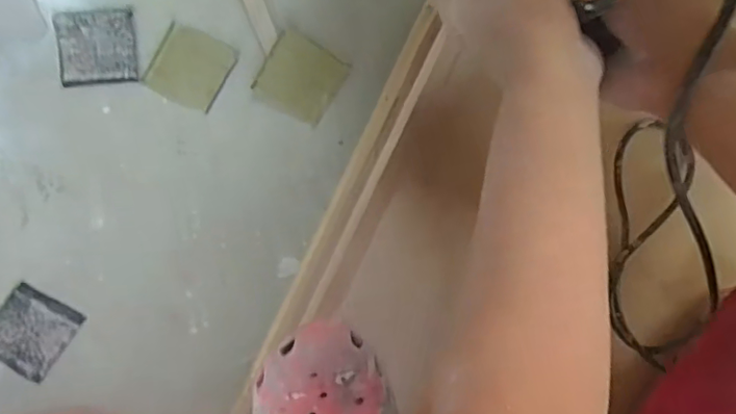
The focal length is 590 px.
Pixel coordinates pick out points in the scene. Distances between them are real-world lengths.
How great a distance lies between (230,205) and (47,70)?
0.336m

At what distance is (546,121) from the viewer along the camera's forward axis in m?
0.265

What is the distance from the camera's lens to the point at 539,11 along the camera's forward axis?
26.7cm

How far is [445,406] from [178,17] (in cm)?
83.1

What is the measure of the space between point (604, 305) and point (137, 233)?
835mm

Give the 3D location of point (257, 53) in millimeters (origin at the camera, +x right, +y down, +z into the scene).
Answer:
(-173, -243, 931)

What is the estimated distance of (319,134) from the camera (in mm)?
963

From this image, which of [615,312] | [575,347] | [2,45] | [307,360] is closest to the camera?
[575,347]

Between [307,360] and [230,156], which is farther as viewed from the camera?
[230,156]

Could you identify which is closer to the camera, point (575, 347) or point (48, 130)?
point (575, 347)

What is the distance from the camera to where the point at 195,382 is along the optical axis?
0.985 meters

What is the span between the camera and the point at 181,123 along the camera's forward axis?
3.117 ft

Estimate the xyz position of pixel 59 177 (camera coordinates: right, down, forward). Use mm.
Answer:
(-472, -47, 937)

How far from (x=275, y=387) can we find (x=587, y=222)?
0.292 meters

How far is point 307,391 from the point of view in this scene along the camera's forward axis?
18.55 inches

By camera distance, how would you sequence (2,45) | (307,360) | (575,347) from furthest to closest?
(2,45)
(307,360)
(575,347)

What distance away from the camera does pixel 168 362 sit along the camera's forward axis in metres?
0.982

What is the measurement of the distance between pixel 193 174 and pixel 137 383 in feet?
1.119

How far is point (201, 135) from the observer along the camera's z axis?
959mm

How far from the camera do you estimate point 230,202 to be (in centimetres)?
98.6

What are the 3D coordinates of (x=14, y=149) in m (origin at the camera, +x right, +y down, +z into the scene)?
(-0.538, -0.090, 0.930)

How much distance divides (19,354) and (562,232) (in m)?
0.970

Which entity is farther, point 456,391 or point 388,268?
point 388,268
